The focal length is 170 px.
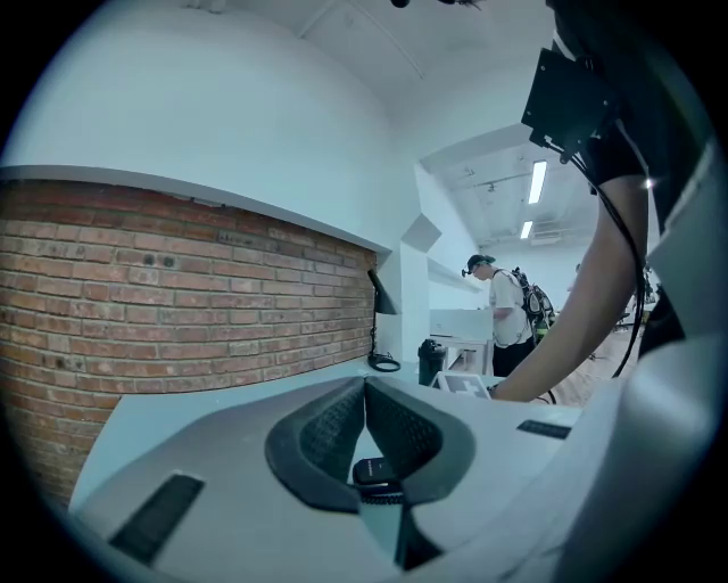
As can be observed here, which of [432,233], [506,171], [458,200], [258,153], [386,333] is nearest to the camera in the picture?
[258,153]

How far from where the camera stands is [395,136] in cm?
120.0

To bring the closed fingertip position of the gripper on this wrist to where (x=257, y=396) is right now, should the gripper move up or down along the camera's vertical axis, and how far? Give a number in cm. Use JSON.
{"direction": "down", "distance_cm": 31.0}

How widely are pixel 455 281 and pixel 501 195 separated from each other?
211.9 centimetres

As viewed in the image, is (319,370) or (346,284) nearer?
(319,370)

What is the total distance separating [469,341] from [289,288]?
1.419m

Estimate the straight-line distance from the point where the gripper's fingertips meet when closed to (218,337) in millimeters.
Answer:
643

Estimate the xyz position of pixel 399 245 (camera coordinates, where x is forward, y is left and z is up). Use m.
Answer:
(1.033, -0.228, 0.274)

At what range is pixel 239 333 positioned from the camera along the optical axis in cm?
54.0

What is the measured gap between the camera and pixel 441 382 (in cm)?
18.4

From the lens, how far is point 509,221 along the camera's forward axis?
3530 millimetres

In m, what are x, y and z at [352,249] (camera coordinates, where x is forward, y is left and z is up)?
(0.983, 0.064, 0.231)

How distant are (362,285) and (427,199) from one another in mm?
722

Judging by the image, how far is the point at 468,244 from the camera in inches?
133.87

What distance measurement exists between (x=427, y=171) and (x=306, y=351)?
4.974 feet

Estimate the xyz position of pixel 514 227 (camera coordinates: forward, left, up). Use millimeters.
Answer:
(3733, -4251, 1750)

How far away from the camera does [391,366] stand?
82.1 centimetres

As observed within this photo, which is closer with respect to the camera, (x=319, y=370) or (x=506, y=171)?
(x=319, y=370)

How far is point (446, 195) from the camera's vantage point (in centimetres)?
252.5

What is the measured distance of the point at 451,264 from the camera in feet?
6.753

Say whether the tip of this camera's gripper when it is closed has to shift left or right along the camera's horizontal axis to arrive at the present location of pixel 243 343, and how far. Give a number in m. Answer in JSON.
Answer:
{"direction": "left", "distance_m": 0.448}

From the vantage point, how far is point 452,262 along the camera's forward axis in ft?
6.965

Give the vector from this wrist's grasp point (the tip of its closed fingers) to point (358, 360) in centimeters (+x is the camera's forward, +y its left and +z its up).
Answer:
(81.2, 3.1, -34.5)

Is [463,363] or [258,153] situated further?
[463,363]

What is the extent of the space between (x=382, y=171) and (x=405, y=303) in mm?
920

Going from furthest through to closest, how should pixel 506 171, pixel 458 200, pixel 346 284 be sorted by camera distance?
pixel 458 200 > pixel 506 171 > pixel 346 284

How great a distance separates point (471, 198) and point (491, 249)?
264.0 centimetres
